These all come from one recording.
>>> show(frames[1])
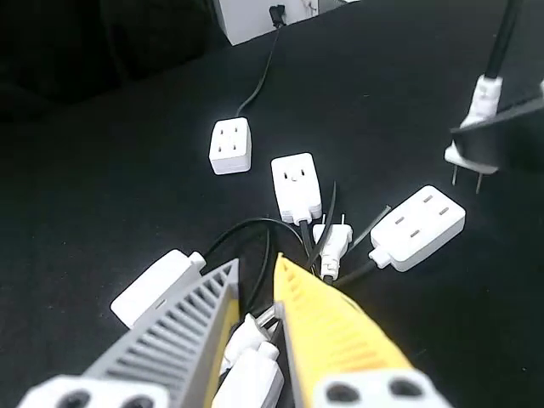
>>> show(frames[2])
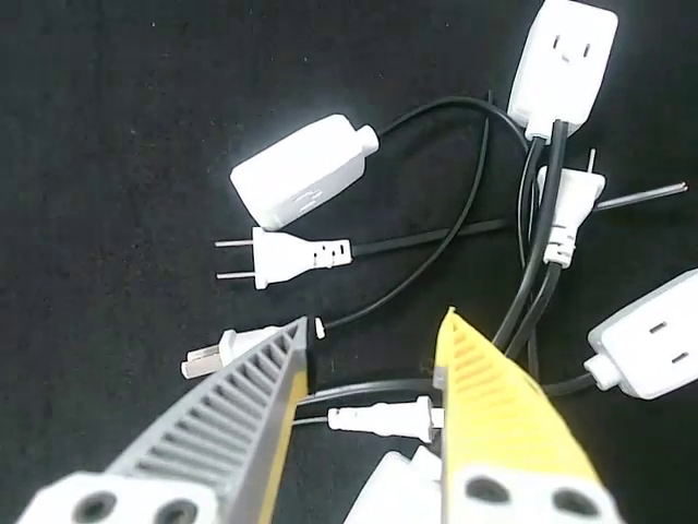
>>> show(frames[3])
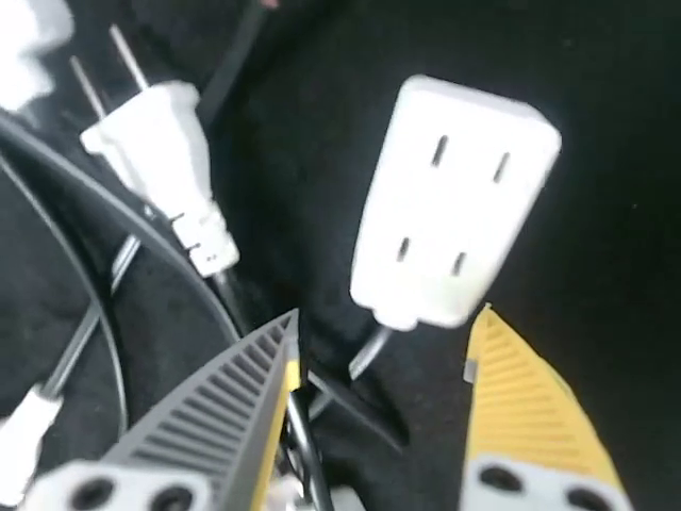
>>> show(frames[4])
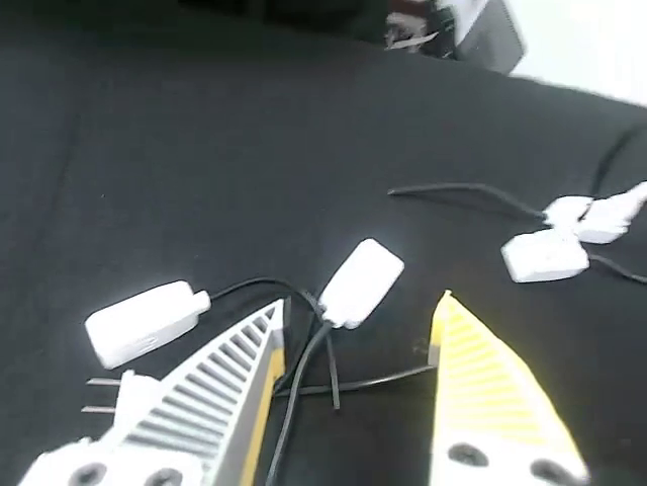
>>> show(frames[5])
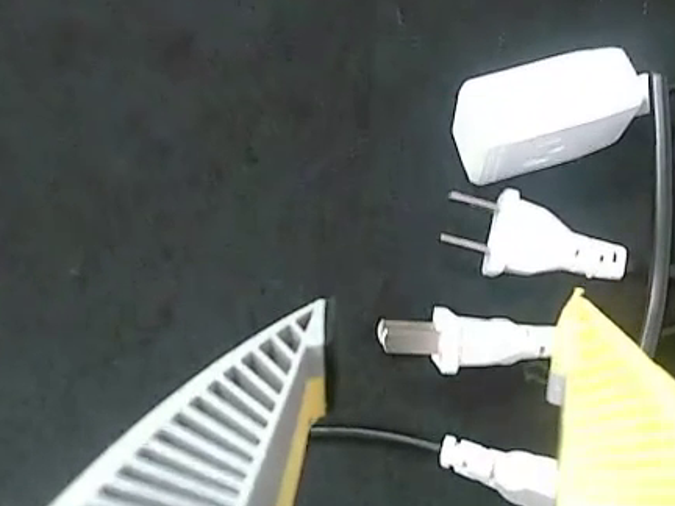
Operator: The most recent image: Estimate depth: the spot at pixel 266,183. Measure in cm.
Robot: 21.6 cm
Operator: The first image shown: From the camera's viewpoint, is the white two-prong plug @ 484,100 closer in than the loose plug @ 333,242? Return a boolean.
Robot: true
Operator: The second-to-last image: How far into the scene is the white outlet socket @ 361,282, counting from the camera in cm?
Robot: 27.3 cm
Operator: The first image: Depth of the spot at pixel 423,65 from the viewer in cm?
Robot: 34.9 cm
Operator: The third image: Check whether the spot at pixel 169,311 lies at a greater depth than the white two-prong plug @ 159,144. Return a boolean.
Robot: true
